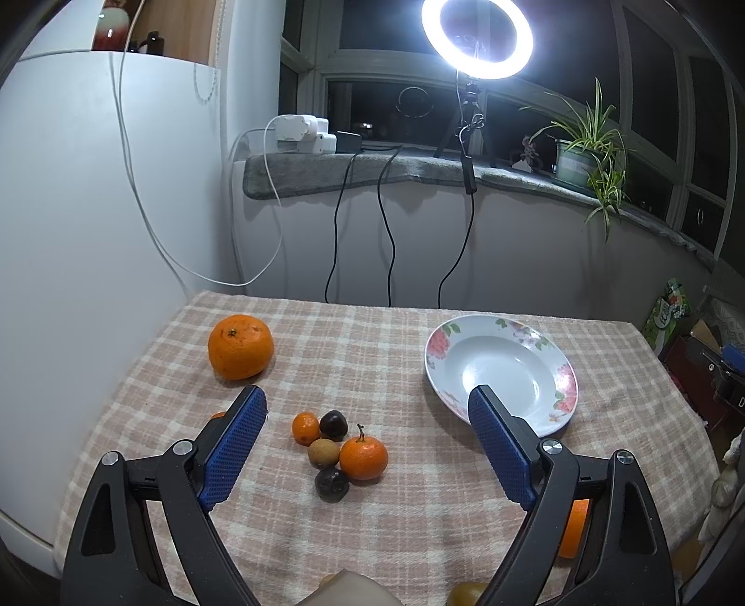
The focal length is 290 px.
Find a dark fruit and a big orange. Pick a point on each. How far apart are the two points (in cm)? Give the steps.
Dark fruit: at (333, 424), depth ≈ 22.7 cm
Big orange: at (240, 346), depth ≈ 25.8 cm
Difference in the image plane ≈ 11.3 cm
Depth difference = 25.8 - 22.7 = 3.1 cm
Straight-line distance = √(difference in the image plane² + depth difference²) = √(11.3² + 3.1²) = 11.7 cm
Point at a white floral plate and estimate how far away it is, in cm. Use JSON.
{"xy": [501, 366], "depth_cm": 30.3}
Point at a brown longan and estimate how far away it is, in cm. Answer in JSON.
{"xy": [323, 453], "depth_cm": 20.1}
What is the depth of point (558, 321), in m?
0.39
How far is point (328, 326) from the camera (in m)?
0.36
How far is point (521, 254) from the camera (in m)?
0.53
